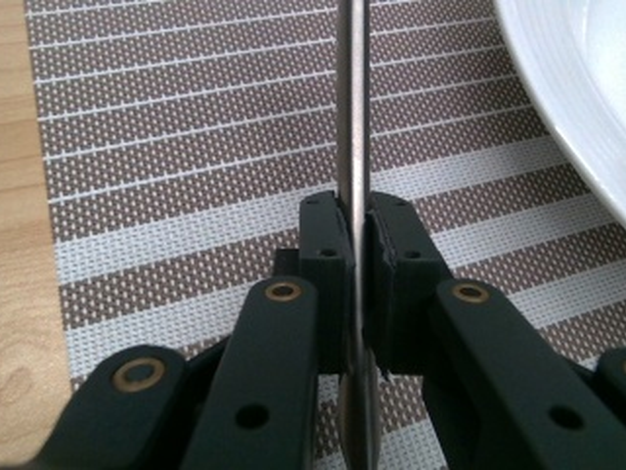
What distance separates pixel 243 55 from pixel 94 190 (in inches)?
2.41

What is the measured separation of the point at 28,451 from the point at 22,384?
1.4 cm

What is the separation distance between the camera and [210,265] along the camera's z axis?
0.365ft

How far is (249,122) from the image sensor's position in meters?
0.13

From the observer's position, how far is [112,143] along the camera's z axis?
12.0 cm

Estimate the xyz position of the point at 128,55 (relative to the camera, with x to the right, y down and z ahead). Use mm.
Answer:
(-56, -55, 130)

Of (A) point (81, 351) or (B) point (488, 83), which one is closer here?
(A) point (81, 351)

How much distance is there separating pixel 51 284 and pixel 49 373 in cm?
2.1

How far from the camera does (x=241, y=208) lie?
11.8cm

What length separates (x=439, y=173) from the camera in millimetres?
129

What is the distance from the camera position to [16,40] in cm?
12.7

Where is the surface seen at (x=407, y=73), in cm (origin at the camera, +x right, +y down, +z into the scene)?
(3.2, -5.4, 14.0)

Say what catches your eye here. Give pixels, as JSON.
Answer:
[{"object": "thin metal utensil", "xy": [357, 126]}]

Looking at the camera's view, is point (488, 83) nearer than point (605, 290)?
No

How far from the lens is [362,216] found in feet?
0.31

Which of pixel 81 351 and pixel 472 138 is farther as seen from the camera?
pixel 472 138

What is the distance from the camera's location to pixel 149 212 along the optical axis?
0.11m
